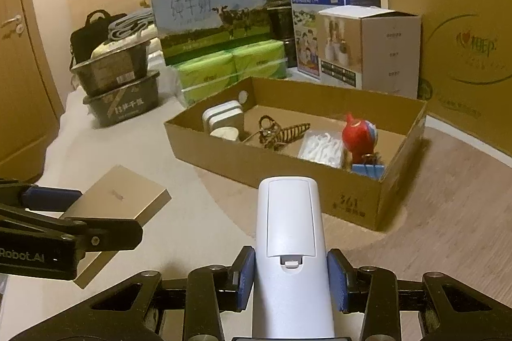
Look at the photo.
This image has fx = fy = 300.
Q: If you had to point to where the red toy isn't, would you point left or right of centre?
A: left
Q: If a radar at the camera scanned the scene, which of the white remote or the red toy would give the shorter echo delay?
A: the white remote
Q: Making a collage where they overlap and the real depth order is kept, which of the red toy or the white remote goes behind?
A: the red toy
